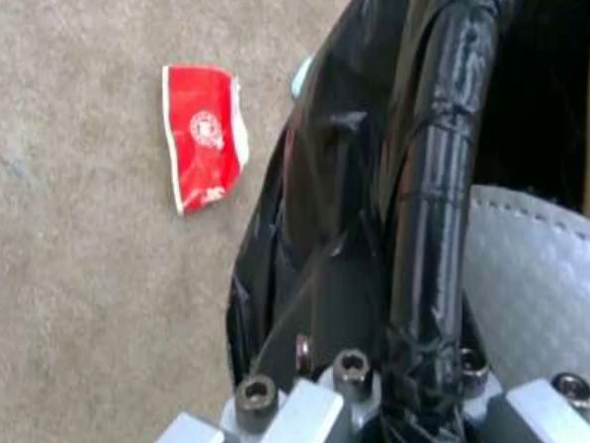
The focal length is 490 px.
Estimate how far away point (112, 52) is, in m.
0.635
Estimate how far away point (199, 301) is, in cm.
59.6
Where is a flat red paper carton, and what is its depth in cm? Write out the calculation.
Location: (203, 136)
Edge pixels: (167, 141), (246, 130)
Apparent size = √((246 - 167)² + (141 - 130)²) = 80 px
Physical size ≈ 10.2 cm
Depth = focal length × physical size / apparent size = 490 × 10.2 / 80 = 62.5 cm
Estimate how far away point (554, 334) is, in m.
0.128
